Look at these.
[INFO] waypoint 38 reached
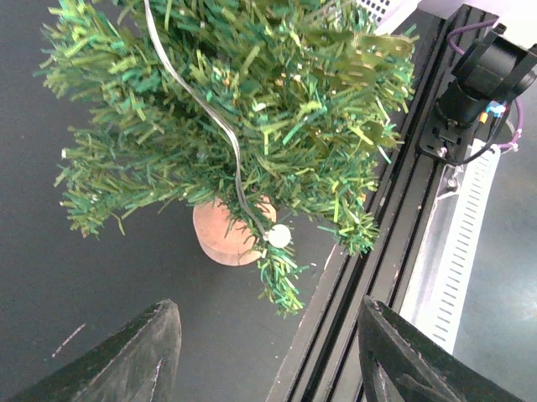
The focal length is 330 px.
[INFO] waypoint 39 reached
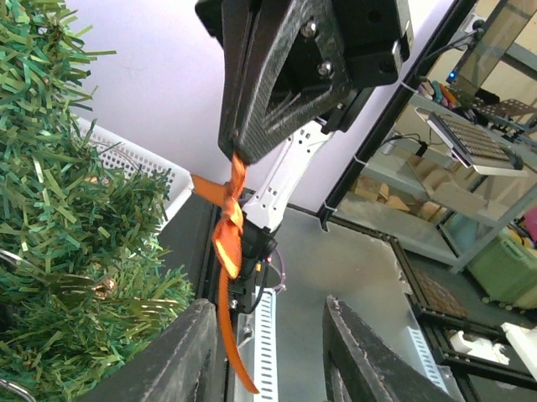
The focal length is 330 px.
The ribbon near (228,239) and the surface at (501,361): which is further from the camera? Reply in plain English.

Of the pair the ribbon near (228,239) and the surface at (501,361), the one farther out is the surface at (501,361).

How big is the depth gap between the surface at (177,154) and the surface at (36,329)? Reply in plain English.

The depth offset of the surface at (177,154) relative to the surface at (36,329) is 0.703m.

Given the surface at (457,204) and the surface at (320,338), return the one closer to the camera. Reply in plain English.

Weighing the surface at (457,204) against the surface at (320,338) for camera distance, the nearer is the surface at (320,338).

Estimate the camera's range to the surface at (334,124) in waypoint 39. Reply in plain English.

Measured from the camera, the surface at (334,124) in waypoint 39 is 0.468m away.

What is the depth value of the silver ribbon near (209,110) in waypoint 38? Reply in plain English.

The depth of the silver ribbon near (209,110) in waypoint 38 is 0.139m.

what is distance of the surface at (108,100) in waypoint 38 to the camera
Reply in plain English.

The depth of the surface at (108,100) in waypoint 38 is 0.155m.

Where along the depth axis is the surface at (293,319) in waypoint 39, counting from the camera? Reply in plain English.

The estimated depth of the surface at (293,319) in waypoint 39 from the camera is 0.625m.

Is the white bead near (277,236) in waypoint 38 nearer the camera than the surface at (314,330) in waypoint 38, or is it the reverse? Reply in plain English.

Of the white bead near (277,236) in waypoint 38 and the surface at (314,330) in waypoint 38, the lower depth value goes to the white bead near (277,236) in waypoint 38.

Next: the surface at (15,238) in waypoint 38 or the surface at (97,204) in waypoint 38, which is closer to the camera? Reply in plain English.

Comparing the surface at (15,238) in waypoint 38 and the surface at (97,204) in waypoint 38, the smaller distance from the camera belongs to the surface at (97,204) in waypoint 38.

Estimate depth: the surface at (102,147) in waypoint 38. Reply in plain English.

The camera sees the surface at (102,147) in waypoint 38 at a depth of 0.204m.

